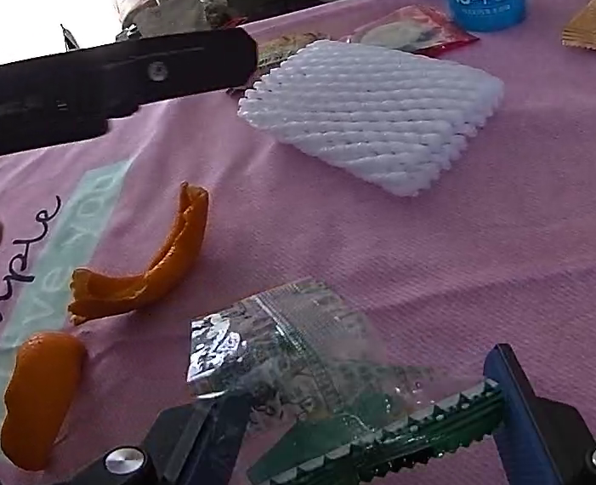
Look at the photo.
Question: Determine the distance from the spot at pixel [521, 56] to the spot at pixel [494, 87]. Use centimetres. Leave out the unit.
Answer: 5.6

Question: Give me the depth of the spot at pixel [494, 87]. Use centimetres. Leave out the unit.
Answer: 20.6

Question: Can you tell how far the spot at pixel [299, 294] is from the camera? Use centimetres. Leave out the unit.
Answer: 12.4

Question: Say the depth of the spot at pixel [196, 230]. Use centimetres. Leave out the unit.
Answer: 21.4

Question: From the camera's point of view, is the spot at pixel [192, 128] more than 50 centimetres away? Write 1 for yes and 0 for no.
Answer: 0

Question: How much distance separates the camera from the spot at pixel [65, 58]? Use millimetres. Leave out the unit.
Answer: 117

